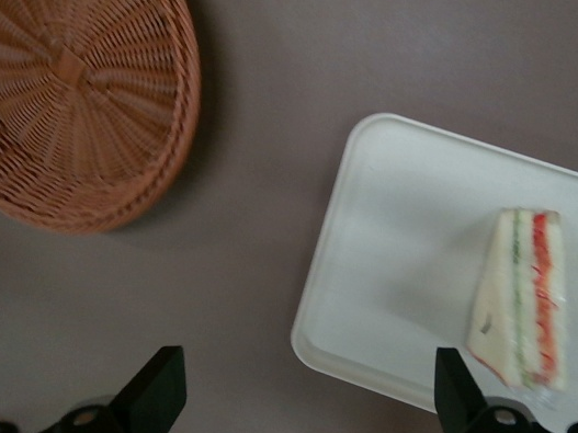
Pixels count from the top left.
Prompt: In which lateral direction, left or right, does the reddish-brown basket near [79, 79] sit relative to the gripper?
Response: The reddish-brown basket near [79, 79]? left.

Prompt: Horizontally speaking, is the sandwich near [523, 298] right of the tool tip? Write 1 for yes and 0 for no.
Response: 1

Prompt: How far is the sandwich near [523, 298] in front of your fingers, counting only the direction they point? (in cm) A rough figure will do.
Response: About 15 centimetres.

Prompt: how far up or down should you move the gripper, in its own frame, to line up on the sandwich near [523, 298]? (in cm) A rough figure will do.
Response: Go 4 centimetres down.

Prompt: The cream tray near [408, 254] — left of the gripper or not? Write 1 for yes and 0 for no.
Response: 0

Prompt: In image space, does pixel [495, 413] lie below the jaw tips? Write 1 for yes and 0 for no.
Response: 1.

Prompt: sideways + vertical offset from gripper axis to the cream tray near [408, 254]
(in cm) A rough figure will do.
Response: Shift 7 centimetres right and 2 centimetres down.

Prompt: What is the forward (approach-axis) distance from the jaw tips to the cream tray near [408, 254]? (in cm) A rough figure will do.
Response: About 23 centimetres, forward only.

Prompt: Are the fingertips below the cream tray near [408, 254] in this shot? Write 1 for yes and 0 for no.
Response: 1.

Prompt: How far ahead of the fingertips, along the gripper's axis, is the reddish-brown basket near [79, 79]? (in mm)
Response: Something like 260 millimetres.

